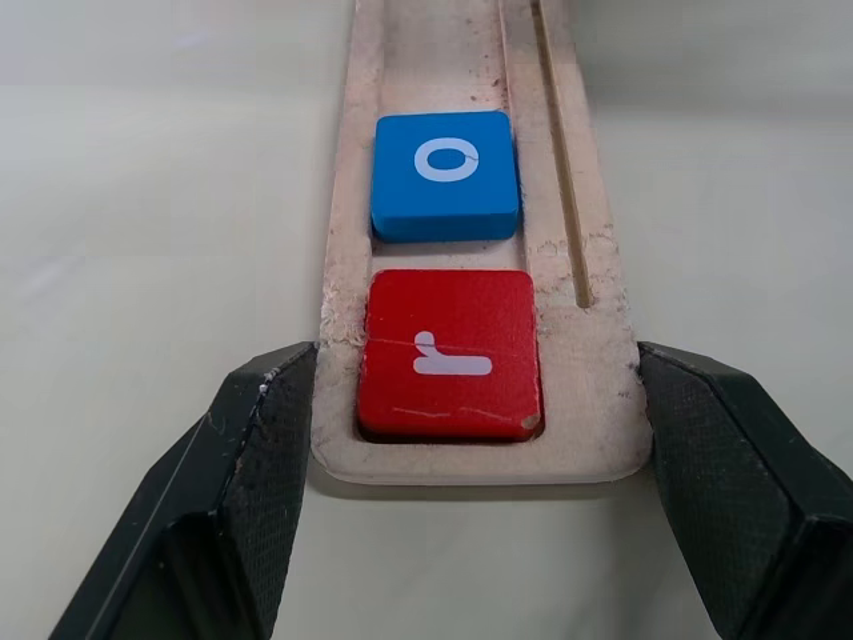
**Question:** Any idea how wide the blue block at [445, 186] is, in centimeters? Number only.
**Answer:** 3.1

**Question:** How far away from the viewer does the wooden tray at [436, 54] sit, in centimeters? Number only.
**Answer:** 14.8

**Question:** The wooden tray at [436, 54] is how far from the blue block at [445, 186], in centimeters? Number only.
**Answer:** 5.8

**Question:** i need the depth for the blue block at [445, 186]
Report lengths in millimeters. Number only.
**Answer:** 114

